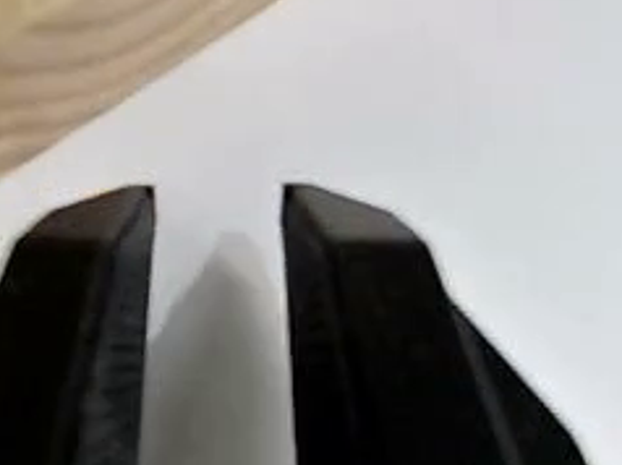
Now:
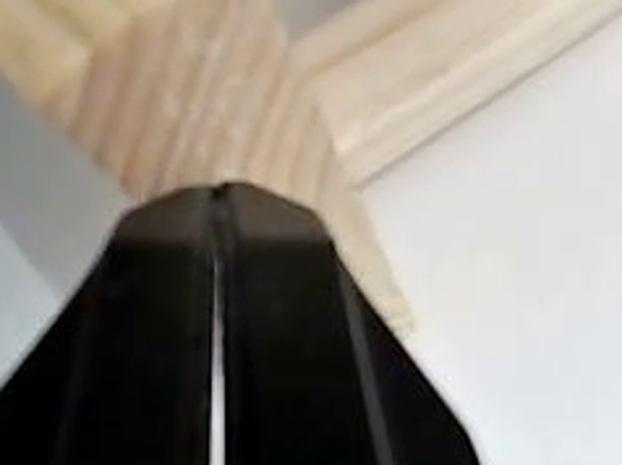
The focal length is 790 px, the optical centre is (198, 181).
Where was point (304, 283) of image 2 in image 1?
on the gripper
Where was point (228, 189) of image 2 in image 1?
on the gripper
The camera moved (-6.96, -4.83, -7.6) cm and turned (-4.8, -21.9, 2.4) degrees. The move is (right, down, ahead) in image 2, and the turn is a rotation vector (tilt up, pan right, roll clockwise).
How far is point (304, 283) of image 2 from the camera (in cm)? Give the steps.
Same point in image 1: it moves with the camera, so can't triangulate
Estimated depth ≈ 7.5 cm
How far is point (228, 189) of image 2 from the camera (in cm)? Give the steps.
Same point in image 1: it moves with the camera, so can't triangulate
Estimated depth ≈ 9.6 cm
